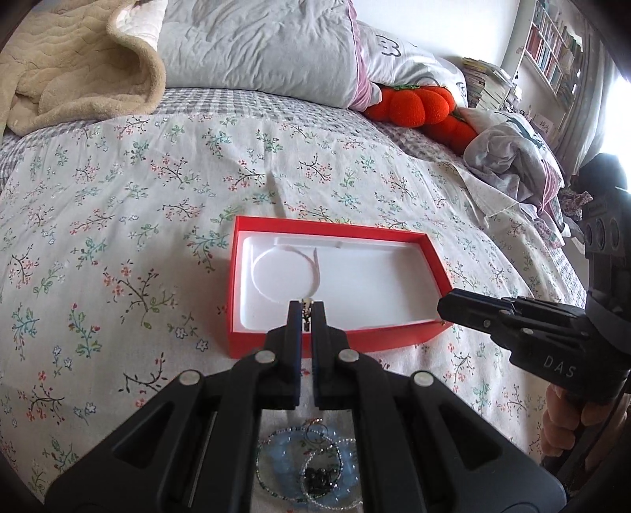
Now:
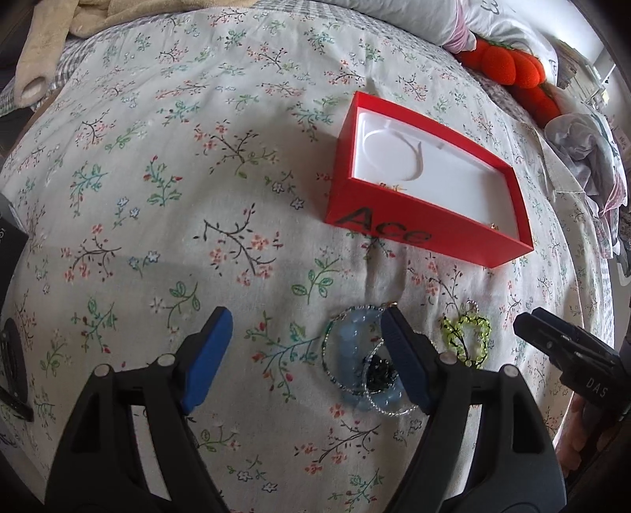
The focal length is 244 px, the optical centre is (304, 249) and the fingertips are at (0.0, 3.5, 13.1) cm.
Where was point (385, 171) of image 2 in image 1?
[277, 298]
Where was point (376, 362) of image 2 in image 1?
[311, 473]
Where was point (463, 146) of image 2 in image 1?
[364, 235]
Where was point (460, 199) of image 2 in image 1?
[367, 295]
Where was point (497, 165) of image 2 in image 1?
[409, 238]
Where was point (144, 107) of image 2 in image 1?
[60, 244]
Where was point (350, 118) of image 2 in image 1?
[233, 252]
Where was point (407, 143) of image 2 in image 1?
[301, 254]
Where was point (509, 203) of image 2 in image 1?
[429, 273]
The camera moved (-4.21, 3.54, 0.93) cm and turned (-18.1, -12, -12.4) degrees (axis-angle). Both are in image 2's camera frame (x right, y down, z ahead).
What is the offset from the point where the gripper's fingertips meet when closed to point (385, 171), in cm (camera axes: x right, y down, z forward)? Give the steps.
Match in image 1: (277, 298)
Lens distortion: too large to triangulate
Depth by eye ≈ 16.0 cm
Right of the camera ≈ 5.7 cm
Down from the camera ≈ -5.5 cm
From the fingertips = (right, down, depth) − fingertips = (5.7, -5.5, 16.0) − (0.0, 3.5, 13.1) = (5.7, -9.0, 2.9) cm
Between the fingers? no
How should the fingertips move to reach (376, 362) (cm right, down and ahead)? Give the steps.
Match in image 1: (311, 473)
Lens distortion: too large to triangulate
Depth by eye ≈ 14.0 cm
Right of the camera ≈ 4.6 cm
Down from the camera ≈ 7.3 cm
From the fingertips = (right, down, depth) − fingertips = (4.6, 7.3, 14.0) − (0.0, 3.5, 13.1) = (4.6, 3.8, 0.9) cm
Between the fingers? no
